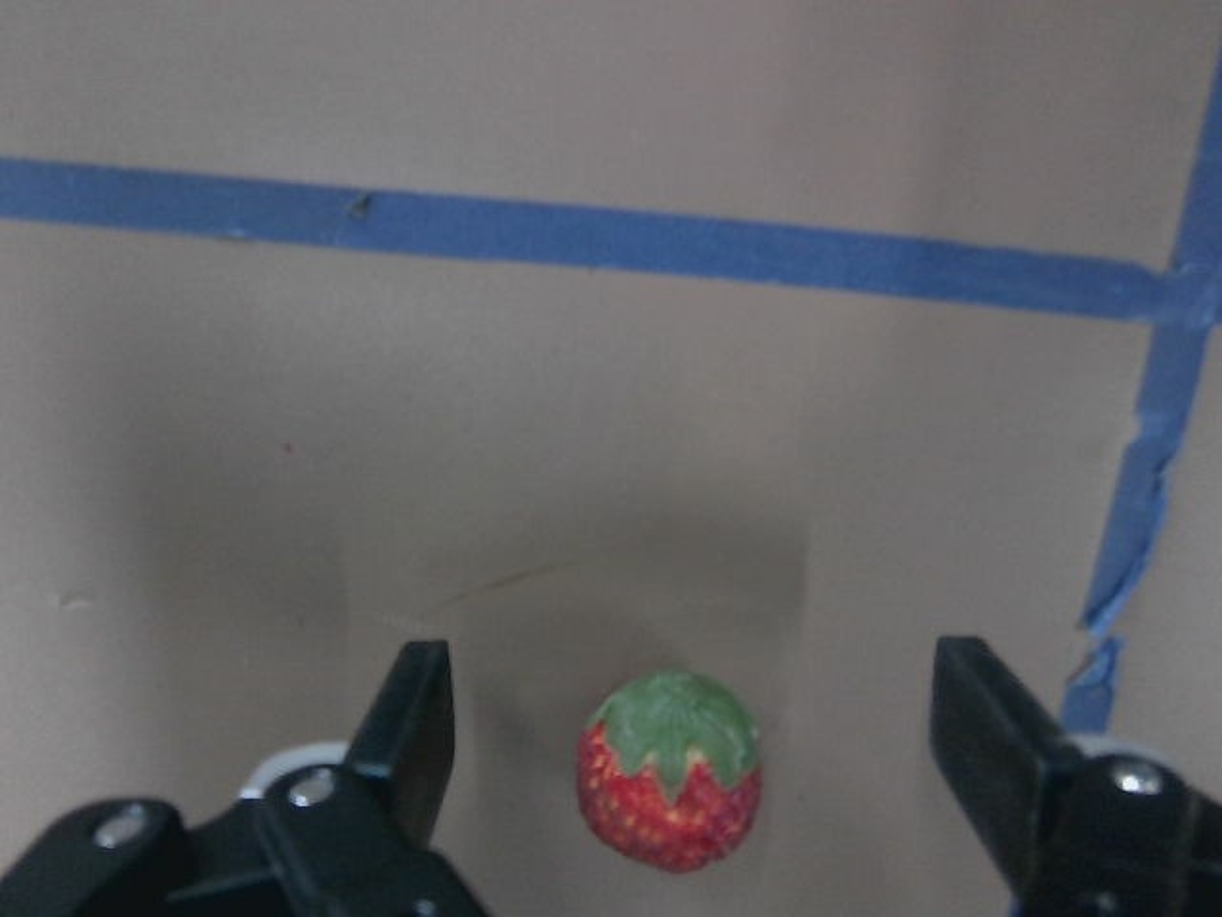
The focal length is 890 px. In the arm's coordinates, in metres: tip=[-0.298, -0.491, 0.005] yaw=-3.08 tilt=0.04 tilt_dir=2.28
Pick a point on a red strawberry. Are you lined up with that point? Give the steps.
Red strawberry: pixel (669, 759)
Spot straight below the gripper: (690, 672)
Offset right in the image ~ -0.004 m
Offset up in the image ~ -0.008 m
Image right, in the arm's axes = (cos(yaw), sin(yaw)) = (cos(-3.08), sin(-3.08)) = (-0.998, -0.062)
Image up, in the arm's axes = (-sin(yaw), cos(yaw)) = (0.062, -0.998)
Move = offset right * image right + offset up * image up = -0.004 * (-0.998, -0.062) + (-0.008) * (0.062, -0.998) = (0.003, 0.008) m
New position = tip + move = (-0.298, -0.491) + (0.003, 0.008) = (-0.295, -0.483) m
Length of the move = sqrt(0.003**2 + 0.008**2) = 0.009 m
Lined up (within 0.02 m)? 0.009 < 0.02, so yes
